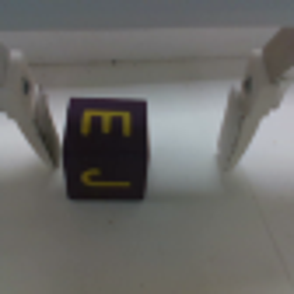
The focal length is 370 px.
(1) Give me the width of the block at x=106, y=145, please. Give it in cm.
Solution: It's about 3.1 cm across.
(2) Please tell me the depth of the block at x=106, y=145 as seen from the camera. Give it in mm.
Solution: 146 mm, roughly.
